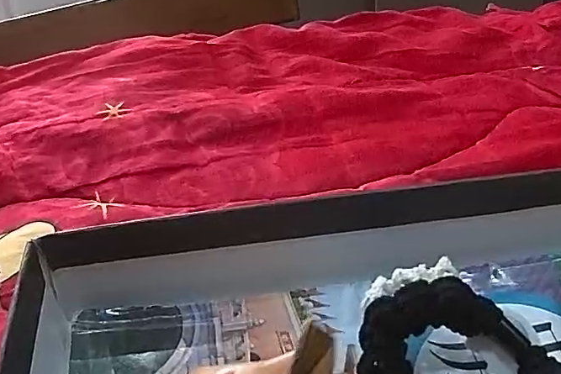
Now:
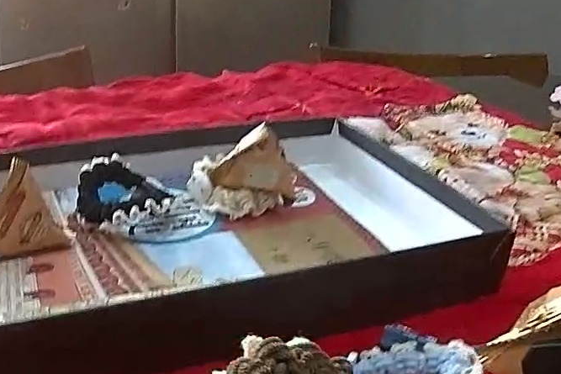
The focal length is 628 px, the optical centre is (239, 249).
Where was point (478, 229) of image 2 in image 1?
out of view
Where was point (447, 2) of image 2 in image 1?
out of view
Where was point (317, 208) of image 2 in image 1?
out of view
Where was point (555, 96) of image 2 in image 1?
out of view
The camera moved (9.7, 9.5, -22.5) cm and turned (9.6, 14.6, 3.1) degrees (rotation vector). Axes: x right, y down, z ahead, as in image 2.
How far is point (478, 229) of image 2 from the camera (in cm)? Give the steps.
In image 1: out of view, so can't triangulate
Depth ~ 35.9 cm
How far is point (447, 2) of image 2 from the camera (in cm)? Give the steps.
In image 1: out of view, so can't triangulate
Depth ~ 135.9 cm
